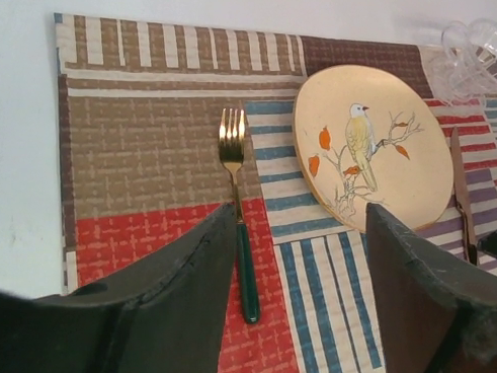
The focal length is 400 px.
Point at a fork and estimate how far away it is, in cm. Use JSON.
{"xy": [232, 128], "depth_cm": 38.2}
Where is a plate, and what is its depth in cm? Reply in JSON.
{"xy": [370, 143], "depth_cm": 44.2}
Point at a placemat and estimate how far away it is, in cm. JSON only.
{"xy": [146, 87], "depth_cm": 36.5}
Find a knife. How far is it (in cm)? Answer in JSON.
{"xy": [463, 205], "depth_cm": 47.3}
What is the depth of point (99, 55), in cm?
35.6
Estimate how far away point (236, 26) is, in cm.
43.5
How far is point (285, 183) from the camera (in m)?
0.388
